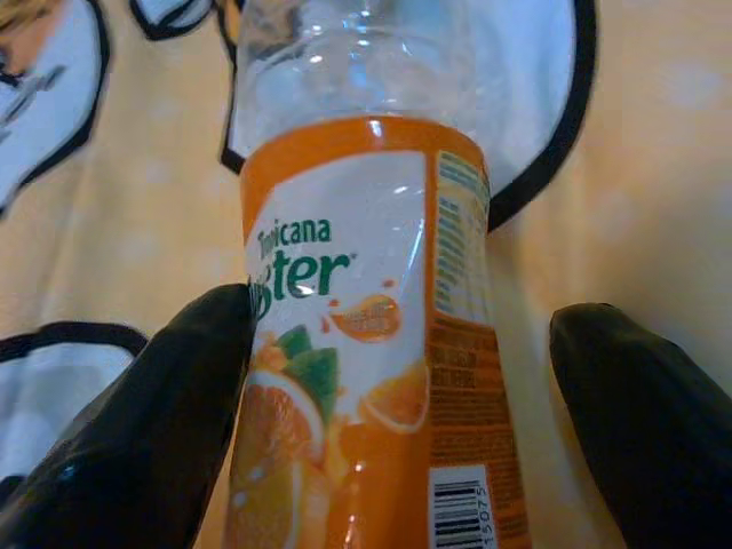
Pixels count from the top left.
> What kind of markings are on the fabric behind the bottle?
It has a cartoon-style print with white shapes and thick black outlines.
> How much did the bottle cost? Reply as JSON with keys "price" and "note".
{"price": null, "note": "can't tell the price from the photo"}
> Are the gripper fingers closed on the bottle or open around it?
They look open, with one dark finger on each side of the bottle.
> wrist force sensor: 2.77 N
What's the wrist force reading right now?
2.77 N
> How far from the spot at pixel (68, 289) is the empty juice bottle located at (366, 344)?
11.2 centimeters
